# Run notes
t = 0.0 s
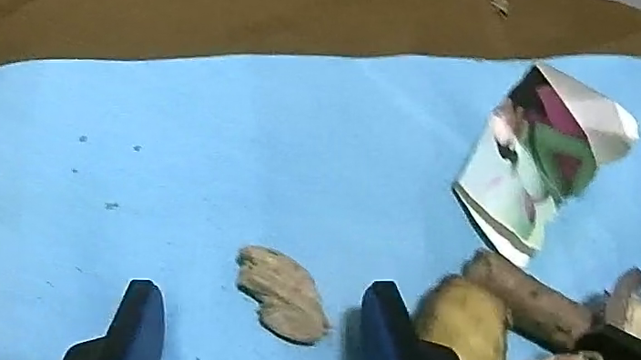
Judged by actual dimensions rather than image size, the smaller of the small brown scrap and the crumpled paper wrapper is the small brown scrap.
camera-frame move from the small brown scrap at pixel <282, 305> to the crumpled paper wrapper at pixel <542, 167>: 3 in right, 1 in up and 2 in forward
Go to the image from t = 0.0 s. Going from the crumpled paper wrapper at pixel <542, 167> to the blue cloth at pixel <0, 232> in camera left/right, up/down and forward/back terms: 6 in left, 1 in down and 2 in back.
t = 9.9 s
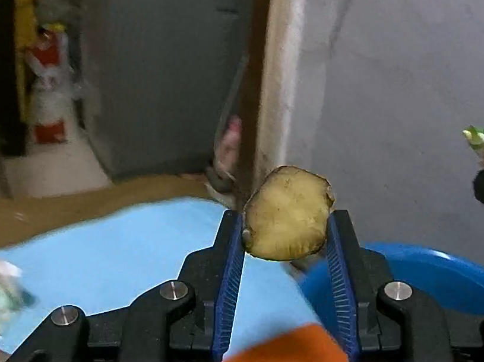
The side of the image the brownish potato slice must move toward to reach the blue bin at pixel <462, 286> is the right.
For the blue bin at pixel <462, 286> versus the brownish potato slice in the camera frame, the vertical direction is down.
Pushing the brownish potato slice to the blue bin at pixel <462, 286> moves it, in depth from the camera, farther
